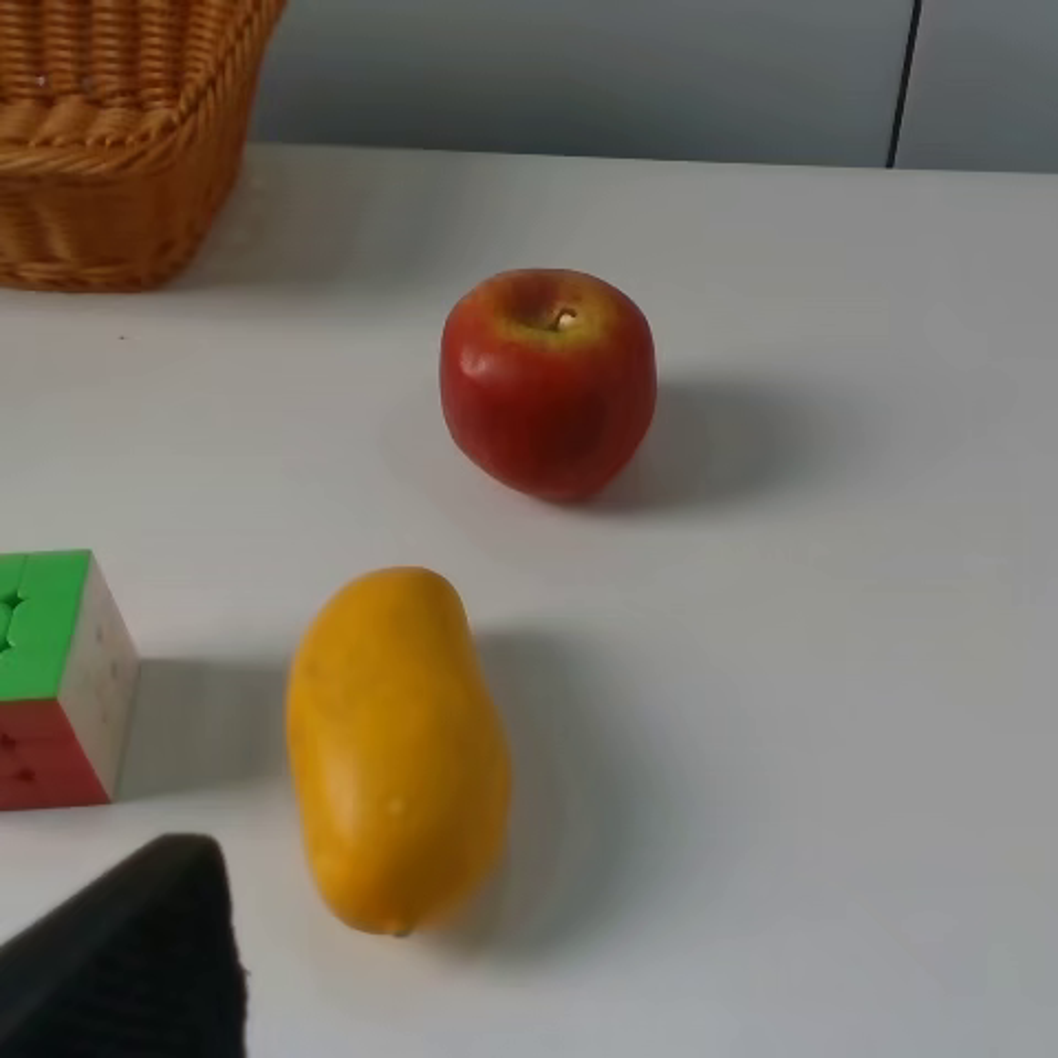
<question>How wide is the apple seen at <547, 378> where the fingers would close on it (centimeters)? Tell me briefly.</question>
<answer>The physical width of the apple seen at <547, 378> comes out to 7.5 cm.</answer>
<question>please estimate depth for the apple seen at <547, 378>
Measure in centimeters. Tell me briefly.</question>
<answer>The z-distance from the camera to the apple seen at <547, 378> is 44.9 cm.</answer>
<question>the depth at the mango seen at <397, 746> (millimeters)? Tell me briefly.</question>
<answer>The estimated depth of the mango seen at <397, 746> from the camera is 355 mm.</answer>
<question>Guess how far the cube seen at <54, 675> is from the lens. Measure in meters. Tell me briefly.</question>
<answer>Along the camera's viewing axis, the cube seen at <54, 675> is 0.367 m out.</answer>
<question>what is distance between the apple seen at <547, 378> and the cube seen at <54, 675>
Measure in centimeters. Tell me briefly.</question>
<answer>The distance from the apple seen at <547, 378> to the cube seen at <54, 675> is 17.4 cm.</answer>
